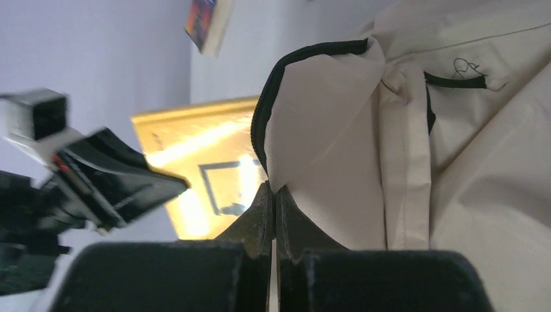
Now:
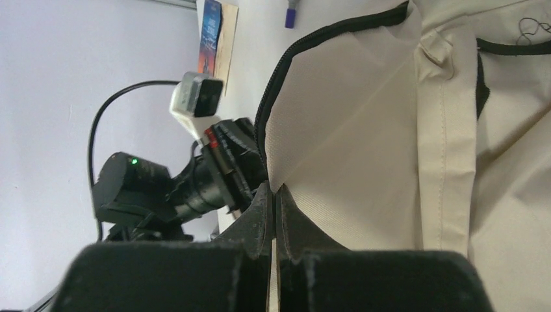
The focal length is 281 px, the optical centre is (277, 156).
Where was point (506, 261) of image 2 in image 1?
[498, 274]
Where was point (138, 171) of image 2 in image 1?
moved
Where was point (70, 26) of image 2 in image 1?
out of view
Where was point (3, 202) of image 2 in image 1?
out of view
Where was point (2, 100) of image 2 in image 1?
out of view
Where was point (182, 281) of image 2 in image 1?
on the gripper
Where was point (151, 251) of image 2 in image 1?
on the gripper
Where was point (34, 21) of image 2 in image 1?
out of view
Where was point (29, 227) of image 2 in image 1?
out of view
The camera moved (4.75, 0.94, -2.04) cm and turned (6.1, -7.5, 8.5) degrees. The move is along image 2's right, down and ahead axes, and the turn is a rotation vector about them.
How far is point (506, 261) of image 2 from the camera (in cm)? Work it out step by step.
Match in image 1: (498, 274)
Lens distortion: small
With the camera's turn undone = (498, 274) rotated by (-6.1, 7.5, -8.5) degrees = (600, 285)
Parallax in x = 600 − 506 = 94 px
Pixels from centre = 600 − 277 = 323 px
Depth = (focal length × move right − pixels from centre × move ahead) ÷ parallax = (281 × 4.75 − 323 × (-2.04)) ÷ 94 = (1334.75 − (-658.92)) ÷ 94 = 1993.67 ÷ 94 = 21.2 cm
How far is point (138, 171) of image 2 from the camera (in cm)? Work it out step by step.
Match in image 1: it moved, so can't triangulate
Depth ≈ 27.7 cm
